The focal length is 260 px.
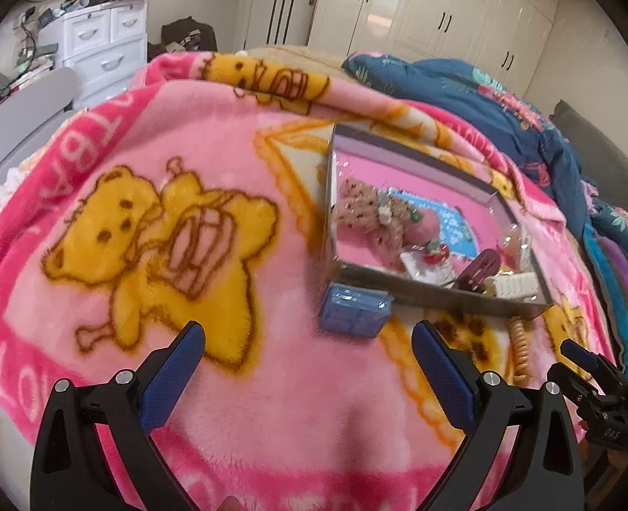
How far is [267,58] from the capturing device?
719mm

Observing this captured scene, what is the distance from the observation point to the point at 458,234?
28.0 cm

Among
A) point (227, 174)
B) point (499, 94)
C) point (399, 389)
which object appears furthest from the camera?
point (499, 94)

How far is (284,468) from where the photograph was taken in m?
0.105

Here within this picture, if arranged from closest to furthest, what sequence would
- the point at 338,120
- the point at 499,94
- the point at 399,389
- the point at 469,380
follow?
the point at 469,380 → the point at 399,389 → the point at 338,120 → the point at 499,94

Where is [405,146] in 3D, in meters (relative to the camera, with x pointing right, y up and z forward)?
(0.129, 0.153, 0.321)

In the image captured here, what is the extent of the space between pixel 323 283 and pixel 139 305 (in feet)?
0.441

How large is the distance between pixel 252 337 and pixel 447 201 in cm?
31.8

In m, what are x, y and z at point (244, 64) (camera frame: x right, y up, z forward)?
(-0.107, 0.302, 0.311)

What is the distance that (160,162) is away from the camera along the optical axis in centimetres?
23.4

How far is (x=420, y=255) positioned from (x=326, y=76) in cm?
33.3

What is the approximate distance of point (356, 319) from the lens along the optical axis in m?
0.161

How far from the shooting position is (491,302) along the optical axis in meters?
0.189

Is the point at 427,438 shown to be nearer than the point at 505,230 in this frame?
Yes

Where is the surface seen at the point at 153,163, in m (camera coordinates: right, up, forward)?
(-0.180, 0.104, 0.232)

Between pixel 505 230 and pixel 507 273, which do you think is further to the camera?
pixel 505 230

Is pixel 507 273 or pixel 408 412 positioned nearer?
pixel 408 412

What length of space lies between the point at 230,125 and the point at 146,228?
0.658 feet

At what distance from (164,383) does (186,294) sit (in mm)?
93

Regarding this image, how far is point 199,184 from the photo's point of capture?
0.744 ft

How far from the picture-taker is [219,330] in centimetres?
14.6

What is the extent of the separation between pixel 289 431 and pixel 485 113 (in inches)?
28.13

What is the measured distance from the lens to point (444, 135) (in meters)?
0.424
